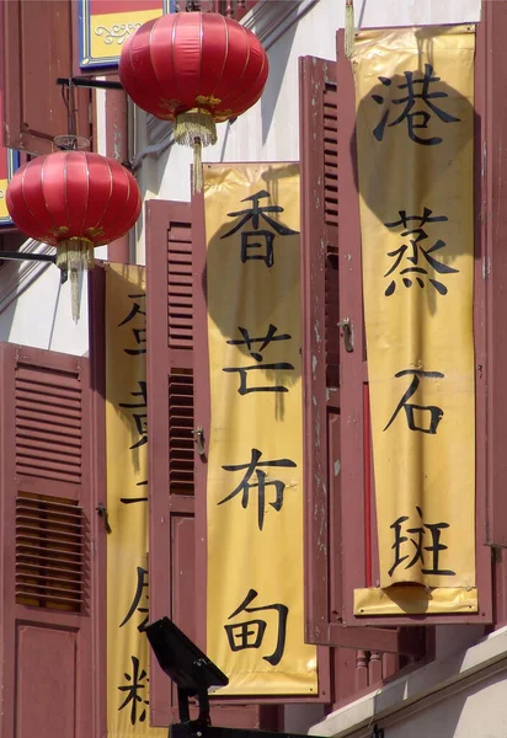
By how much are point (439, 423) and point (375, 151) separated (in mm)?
1426

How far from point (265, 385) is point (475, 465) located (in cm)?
208

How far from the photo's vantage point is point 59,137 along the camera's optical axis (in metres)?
15.5

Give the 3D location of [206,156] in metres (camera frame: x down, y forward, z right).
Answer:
(-1.38, 15.68, -0.31)

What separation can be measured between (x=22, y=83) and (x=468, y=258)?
679cm

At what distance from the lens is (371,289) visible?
11.3 metres

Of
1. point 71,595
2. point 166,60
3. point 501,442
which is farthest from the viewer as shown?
point 71,595

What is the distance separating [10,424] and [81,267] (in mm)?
1283

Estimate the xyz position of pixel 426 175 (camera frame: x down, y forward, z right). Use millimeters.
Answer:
(-908, 11305, 810)

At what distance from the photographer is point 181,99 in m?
12.8

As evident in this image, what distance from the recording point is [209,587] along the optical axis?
12.4m

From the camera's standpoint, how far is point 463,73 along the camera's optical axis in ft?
37.3

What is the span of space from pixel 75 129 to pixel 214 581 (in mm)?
5116

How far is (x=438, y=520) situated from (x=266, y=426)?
6.48ft

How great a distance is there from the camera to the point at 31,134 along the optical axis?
17.1 m

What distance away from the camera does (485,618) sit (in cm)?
1069

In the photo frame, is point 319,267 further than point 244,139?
No

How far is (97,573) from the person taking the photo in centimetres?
1443

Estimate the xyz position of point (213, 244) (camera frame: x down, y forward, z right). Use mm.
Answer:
(-678, 13094, -217)

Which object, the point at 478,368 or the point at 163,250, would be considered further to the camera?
the point at 163,250

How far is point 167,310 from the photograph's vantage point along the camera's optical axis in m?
13.8

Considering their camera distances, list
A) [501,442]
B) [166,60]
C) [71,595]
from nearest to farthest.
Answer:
[501,442]
[166,60]
[71,595]
